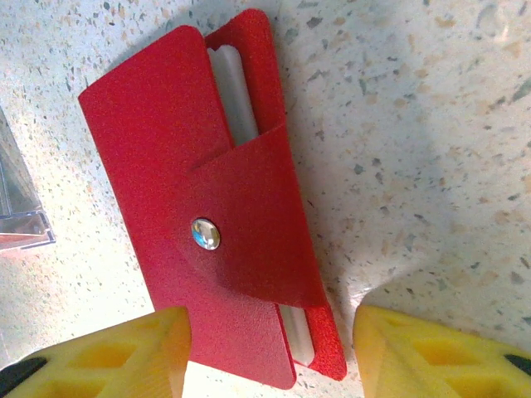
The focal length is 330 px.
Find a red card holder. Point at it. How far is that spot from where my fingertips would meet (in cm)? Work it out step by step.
Where the fingertips would meet: at (271, 322), depth ≈ 9.3 cm
Red card holder: at (216, 208), depth ≈ 8.9 cm
Forward = object depth - fingertip depth = 8.9 - 9.3 = -0.4 cm
Right of the fingertips ≈ -1.5 cm
Down from the fingertips ≈ -3.3 cm
Straight-line distance = √(forward² + right² + down²) = √((-0.4)² + (-1.5)² + (-3.3)²) = 3.6 cm
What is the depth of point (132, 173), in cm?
11.0
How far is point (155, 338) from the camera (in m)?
0.071
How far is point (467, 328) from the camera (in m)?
0.076
